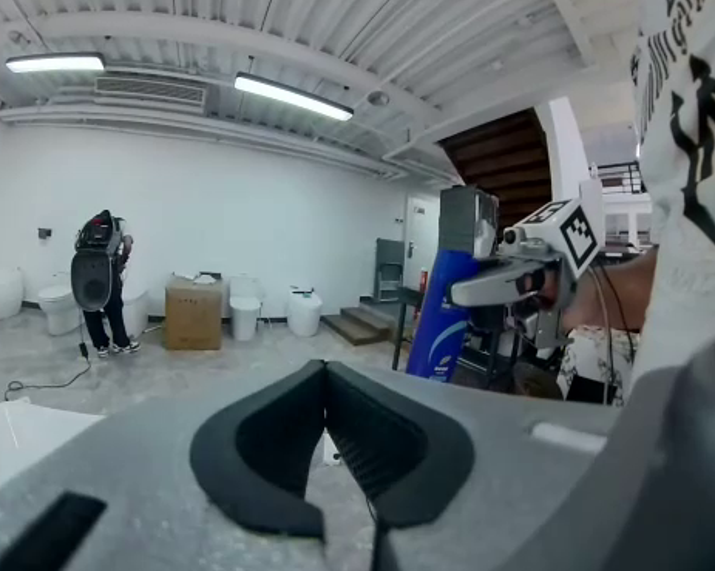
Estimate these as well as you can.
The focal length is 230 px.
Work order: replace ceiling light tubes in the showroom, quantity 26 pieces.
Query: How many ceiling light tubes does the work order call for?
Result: 26 pieces.
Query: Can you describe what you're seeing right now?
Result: I see a white-walled room with toilets along the far wall, a person carrying a large backpack, and on the right a gripper with a black-and-white marker holding a blue container.
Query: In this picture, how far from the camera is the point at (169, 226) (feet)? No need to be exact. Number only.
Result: 8
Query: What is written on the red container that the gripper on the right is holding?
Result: The container it's holding is blue, not red.
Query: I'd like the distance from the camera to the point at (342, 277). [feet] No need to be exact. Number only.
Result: 13
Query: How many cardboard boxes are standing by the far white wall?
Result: Just one.
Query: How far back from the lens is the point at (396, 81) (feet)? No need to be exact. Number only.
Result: 6
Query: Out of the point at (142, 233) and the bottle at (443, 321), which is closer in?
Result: bottle at (443, 321)
